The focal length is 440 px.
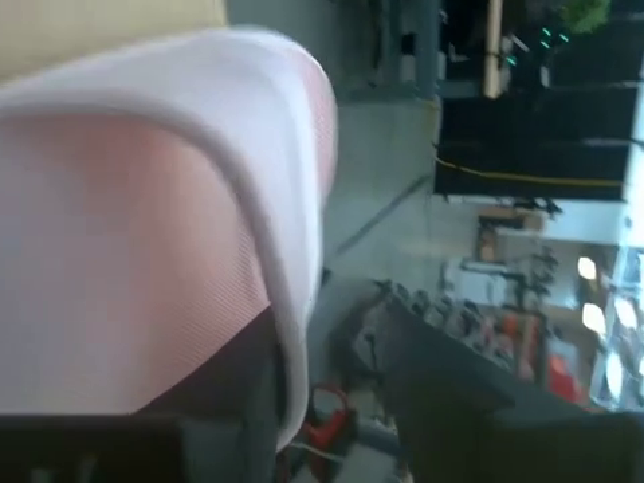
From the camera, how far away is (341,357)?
112.16 inches

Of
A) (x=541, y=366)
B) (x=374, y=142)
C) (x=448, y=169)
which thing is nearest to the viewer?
(x=541, y=366)

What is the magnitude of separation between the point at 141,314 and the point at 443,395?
10.1 cm

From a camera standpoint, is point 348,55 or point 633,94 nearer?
point 348,55

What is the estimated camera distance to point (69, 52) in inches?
4.16

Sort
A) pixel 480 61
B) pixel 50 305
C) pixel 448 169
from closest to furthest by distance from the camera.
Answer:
pixel 50 305
pixel 480 61
pixel 448 169

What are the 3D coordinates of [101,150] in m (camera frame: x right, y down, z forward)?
(-0.059, -0.024, 0.114)

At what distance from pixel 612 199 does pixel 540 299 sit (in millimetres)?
1444

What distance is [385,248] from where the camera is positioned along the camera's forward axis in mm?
3506

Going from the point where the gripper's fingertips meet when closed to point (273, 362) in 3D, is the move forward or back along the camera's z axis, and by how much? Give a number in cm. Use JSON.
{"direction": "back", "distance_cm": 2.9}

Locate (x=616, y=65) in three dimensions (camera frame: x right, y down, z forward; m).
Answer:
(2.234, -1.341, 3.421)

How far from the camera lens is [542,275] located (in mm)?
4844

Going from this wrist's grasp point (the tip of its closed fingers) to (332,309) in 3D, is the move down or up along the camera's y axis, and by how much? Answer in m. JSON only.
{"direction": "down", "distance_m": 0.411}

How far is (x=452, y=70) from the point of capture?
85.87 inches

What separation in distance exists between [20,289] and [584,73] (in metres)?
4.244

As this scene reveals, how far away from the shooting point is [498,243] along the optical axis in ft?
16.527

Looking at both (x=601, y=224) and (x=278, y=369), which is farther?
(x=601, y=224)

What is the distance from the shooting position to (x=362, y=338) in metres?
2.757

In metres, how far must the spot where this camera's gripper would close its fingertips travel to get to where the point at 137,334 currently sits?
0.070

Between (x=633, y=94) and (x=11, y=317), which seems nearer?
(x=11, y=317)

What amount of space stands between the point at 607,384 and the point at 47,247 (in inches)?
216.70

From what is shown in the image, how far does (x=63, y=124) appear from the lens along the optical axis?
103mm

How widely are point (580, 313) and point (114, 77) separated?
5342mm

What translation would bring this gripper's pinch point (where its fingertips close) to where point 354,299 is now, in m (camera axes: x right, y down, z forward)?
(0.221, 0.390, 2.960)

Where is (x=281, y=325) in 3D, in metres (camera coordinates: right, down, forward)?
(-0.008, 0.017, 0.087)

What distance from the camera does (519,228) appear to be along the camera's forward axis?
15.997 feet

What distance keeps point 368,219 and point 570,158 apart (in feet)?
6.638
